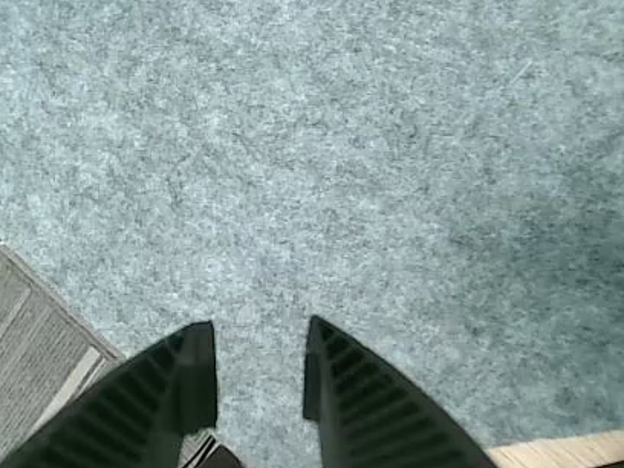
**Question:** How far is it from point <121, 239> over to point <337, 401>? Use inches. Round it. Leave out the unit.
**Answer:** 6

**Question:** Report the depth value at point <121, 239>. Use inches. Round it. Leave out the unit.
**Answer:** 9

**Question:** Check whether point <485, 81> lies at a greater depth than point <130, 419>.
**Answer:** Yes

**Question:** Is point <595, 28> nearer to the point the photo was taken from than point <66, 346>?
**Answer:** Yes

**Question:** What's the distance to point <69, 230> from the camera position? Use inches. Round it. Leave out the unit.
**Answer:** 10

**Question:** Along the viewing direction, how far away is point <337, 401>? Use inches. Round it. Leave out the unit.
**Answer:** 4

